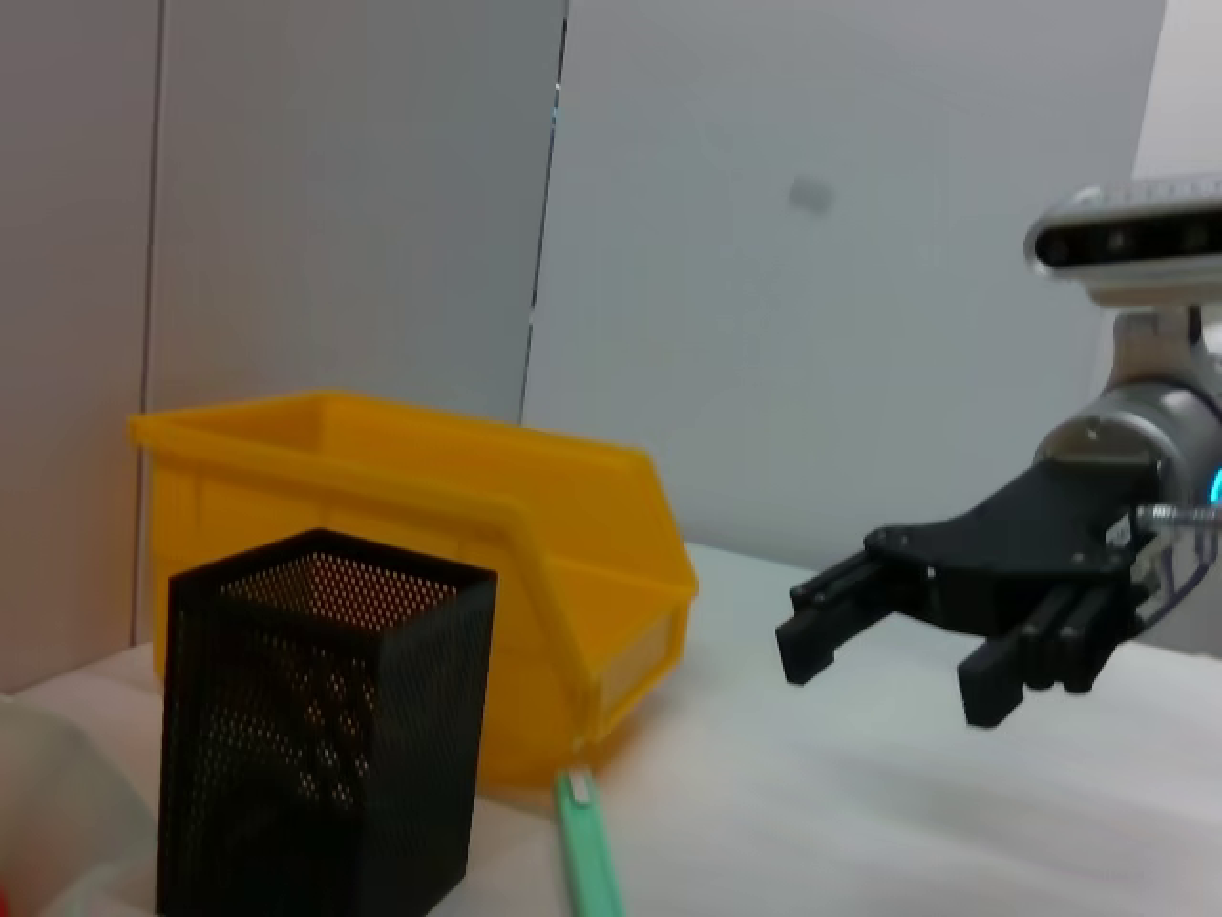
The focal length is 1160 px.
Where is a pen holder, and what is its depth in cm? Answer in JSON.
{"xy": [329, 669], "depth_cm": 31.8}
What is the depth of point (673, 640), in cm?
53.5
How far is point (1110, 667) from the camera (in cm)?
69.6
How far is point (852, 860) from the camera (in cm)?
44.5
